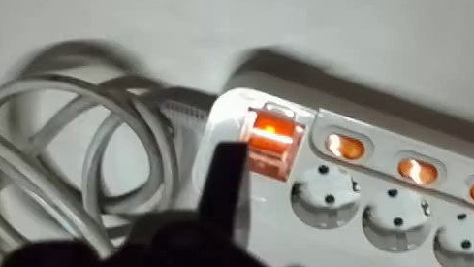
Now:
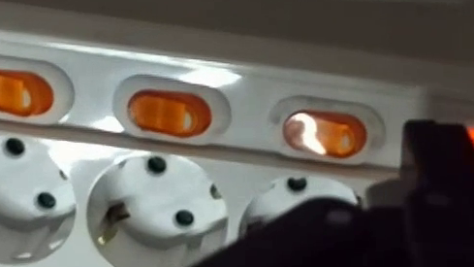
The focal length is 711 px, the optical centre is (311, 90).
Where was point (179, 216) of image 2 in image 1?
[396, 220]
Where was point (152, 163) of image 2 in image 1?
[390, 191]
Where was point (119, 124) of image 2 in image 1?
[391, 171]
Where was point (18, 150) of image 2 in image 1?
[324, 171]
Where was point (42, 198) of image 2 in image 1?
[328, 197]
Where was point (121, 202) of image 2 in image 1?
[368, 207]
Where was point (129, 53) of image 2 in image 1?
[406, 139]
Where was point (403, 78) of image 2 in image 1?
out of view
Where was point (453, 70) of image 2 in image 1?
out of view
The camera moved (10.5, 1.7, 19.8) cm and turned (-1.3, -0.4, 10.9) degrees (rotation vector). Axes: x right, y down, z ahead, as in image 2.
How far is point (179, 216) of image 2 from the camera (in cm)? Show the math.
Match in image 1: (396, 220)
Lens distortion: small
Corrected for the turn = (396, 220) rotated by (1.3, 0.4, -10.9) degrees = (422, 185)
Shift in x = 422 - 179 = 243 px
Pixels from centre = 422 - 311 = 111 px
Depth = (focal length * move right - pixels from centre * move ahead) / shift = (711 * 10.5 - 111 * 19.8) / 243 = (7465.5 - 2197.8) / 243 = 5267.7 / 243 = 21.7 cm
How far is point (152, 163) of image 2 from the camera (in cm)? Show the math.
Match in image 1: (390, 191)
Lens distortion: small
Corrected for the turn = (390, 191) rotated by (1.3, 0.4, -10.9) degrees = (411, 158)
Shift in x = 411 - 152 = 259 px
Pixels from centre = 411 - 311 = 100 px
Depth = (focal length * move right - pixels from centre * move ahead) / shift = (711 * 10.5 - 100 * 19.8) / 259 = (7465.5 - 1980) / 259 = 5485.5 / 259 = 21.2 cm
